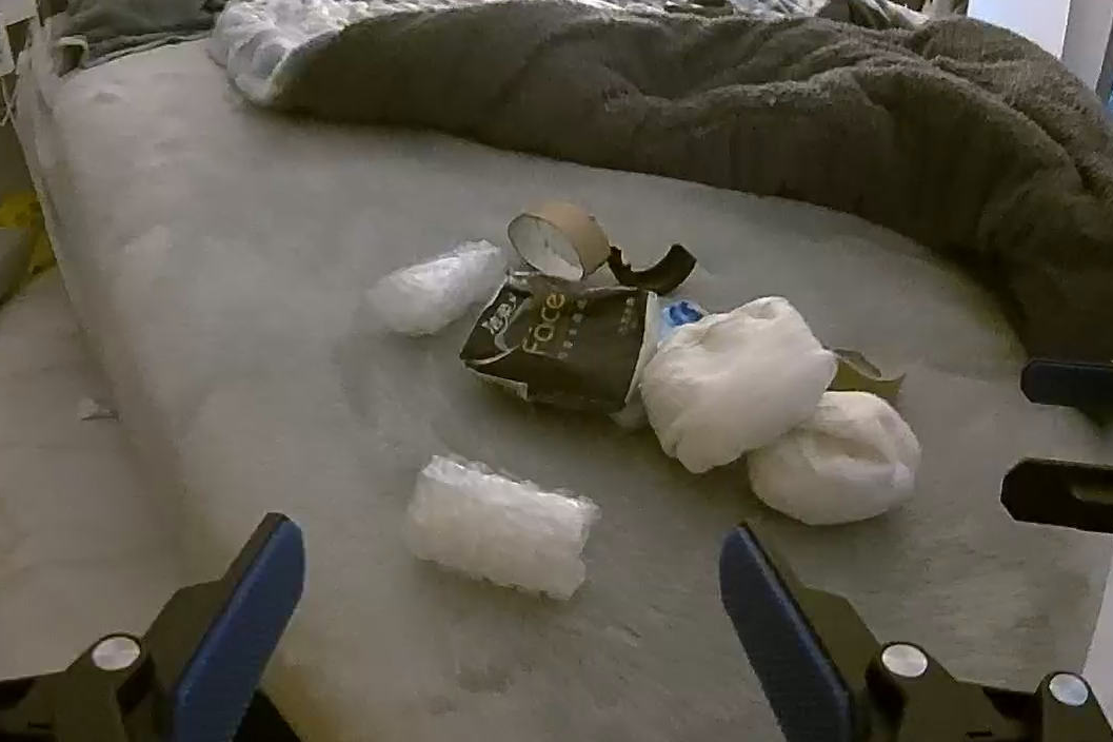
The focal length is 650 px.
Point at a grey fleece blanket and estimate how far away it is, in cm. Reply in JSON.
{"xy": [947, 132], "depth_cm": 34.2}
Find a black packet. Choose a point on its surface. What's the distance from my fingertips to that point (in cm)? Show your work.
Where the fingertips would meet: pixel (505, 521), depth: about 13.1 cm
Black packet: pixel (573, 346), depth: about 26.1 cm
Forward = object depth - fingertip depth = 26.1 - 13.1 = 13.0 cm
Right of the fingertips: about 2.7 cm
Down from the fingertips: about -3.7 cm
Distance = sqrt(forward^2 + right^2 + down^2) = sqrt(13.0^2 + 2.7^2 + (-3.7)^2) = 13.8 cm
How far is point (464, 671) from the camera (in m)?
0.192
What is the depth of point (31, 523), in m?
0.680
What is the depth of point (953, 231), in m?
0.365
